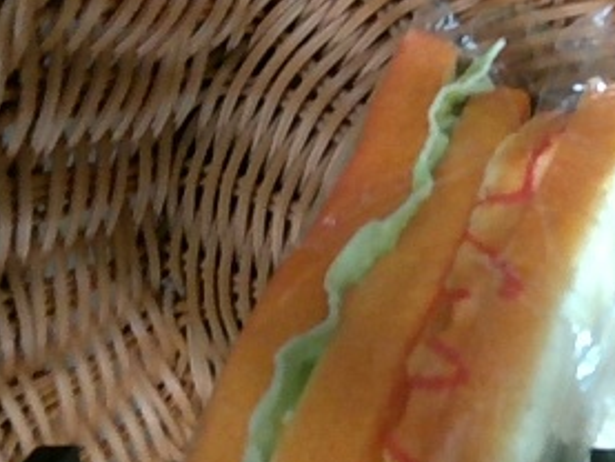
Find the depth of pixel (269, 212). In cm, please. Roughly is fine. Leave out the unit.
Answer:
21
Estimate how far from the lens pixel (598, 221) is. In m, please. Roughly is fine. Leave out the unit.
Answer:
0.13
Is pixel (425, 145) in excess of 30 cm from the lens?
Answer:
nope
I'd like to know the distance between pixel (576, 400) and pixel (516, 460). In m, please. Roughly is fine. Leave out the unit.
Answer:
0.02
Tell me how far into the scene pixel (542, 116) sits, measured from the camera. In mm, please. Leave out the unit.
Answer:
150
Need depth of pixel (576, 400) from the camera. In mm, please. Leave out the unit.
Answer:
128
